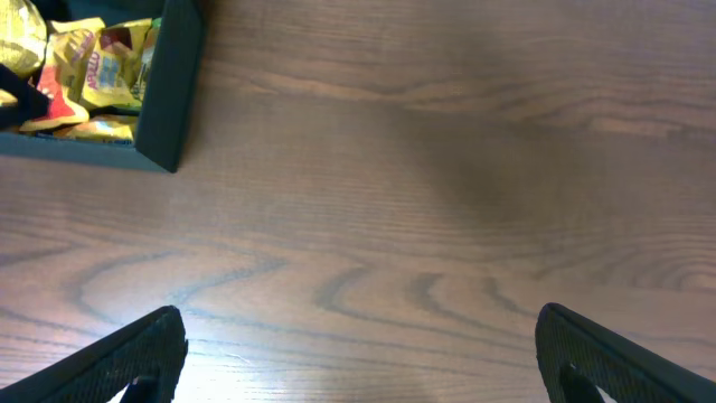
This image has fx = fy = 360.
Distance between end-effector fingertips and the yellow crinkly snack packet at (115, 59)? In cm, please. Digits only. 38.8
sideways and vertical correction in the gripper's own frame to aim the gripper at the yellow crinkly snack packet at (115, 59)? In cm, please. left 23.6; up 5.0
